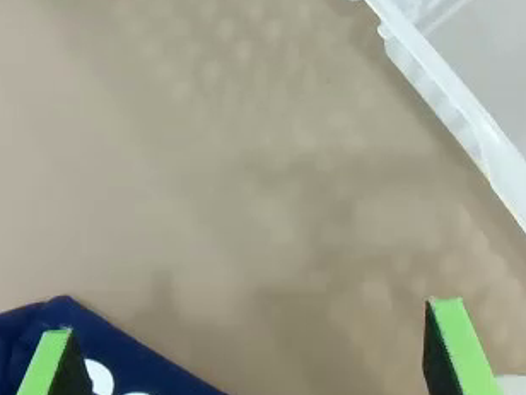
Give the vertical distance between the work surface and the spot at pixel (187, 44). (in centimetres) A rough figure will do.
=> 0
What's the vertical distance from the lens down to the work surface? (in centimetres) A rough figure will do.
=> 25
